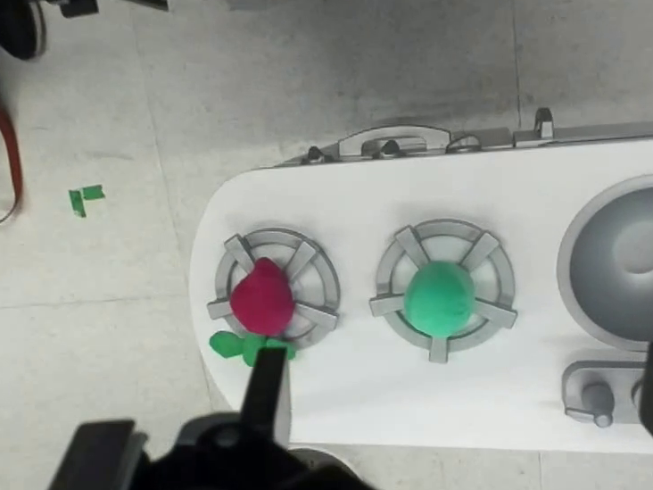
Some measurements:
Of the two sideways gaps around the green ball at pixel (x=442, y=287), is the gap to the left border the larger one?
A) yes
B) no
A)
If the camera had to face the green ball squarely, which way would it rotate, left or right?
A) right
B) left
A)
